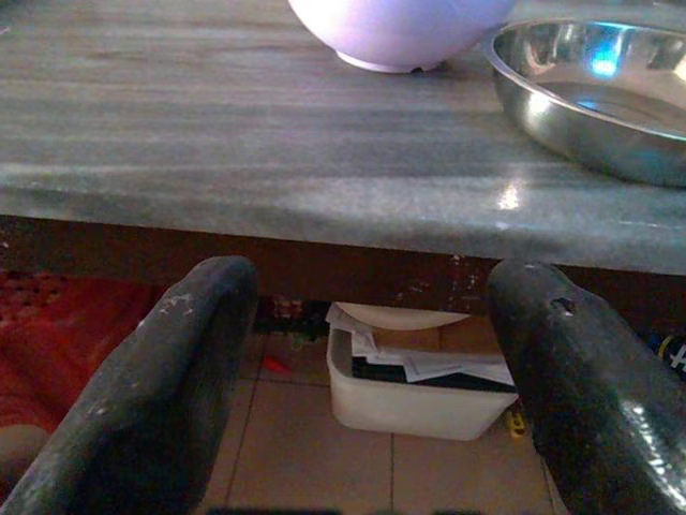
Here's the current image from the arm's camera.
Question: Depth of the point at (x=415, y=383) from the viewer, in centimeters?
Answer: 67.7 cm, roughly.

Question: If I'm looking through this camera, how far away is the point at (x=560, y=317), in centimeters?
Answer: Approximately 7.2 cm.

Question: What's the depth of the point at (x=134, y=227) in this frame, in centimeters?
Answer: It's 16.1 cm away.

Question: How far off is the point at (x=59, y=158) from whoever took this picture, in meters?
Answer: Somewhere near 0.172 m.

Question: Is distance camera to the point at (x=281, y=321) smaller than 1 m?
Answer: yes

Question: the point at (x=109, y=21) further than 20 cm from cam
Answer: yes

